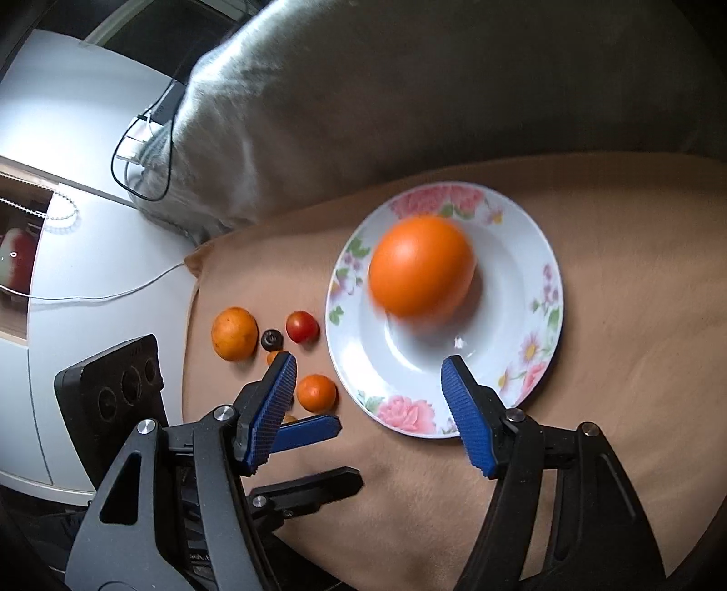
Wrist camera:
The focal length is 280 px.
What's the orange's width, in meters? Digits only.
0.060

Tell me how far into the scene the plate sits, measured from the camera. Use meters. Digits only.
0.172

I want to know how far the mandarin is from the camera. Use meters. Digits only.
0.227

